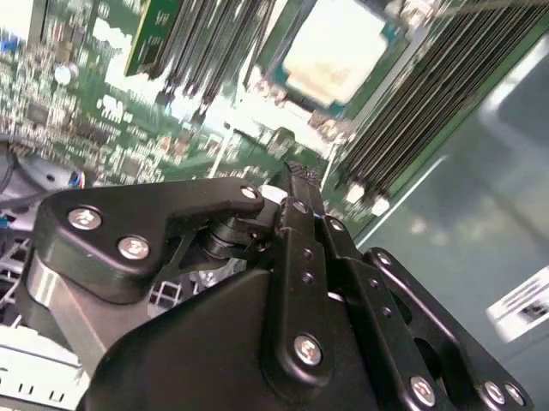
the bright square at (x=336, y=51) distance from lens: 0.173 metres
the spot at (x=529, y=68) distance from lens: 0.181 metres
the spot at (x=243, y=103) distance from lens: 0.194 metres
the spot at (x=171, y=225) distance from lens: 0.084 metres
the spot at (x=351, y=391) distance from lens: 0.067 metres
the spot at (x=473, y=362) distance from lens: 0.086 metres
